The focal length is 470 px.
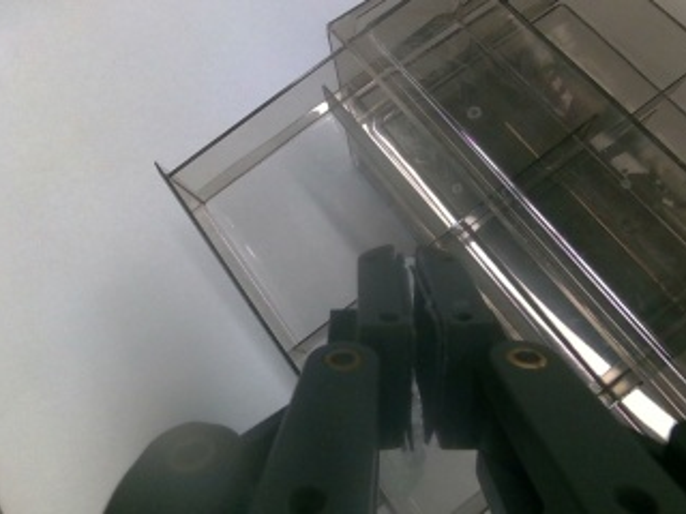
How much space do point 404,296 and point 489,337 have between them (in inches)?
0.73

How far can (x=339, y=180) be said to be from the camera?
10.07 inches

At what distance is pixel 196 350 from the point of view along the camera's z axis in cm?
24.2

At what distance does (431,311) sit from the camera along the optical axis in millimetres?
84

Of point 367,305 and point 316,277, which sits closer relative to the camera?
point 367,305

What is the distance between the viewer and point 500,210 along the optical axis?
5.39 inches

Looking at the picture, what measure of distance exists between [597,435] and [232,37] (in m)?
0.300

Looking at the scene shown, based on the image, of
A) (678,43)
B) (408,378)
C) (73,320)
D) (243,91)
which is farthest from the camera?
(243,91)

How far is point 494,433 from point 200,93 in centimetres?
26.9

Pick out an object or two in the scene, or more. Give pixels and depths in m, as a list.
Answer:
- box (264, 215): 0.256 m

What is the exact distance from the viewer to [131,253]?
26.0 cm

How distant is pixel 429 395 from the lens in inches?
3.27

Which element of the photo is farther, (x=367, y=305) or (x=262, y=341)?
(x=262, y=341)

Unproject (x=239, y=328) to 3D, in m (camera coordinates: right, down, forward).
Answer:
(-0.053, 0.037, 0.242)

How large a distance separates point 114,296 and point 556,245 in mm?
223

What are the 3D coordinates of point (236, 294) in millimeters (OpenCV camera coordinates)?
(-55, 20, 247)

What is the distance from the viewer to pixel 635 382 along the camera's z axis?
0.380 feet

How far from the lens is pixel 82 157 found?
28.0cm
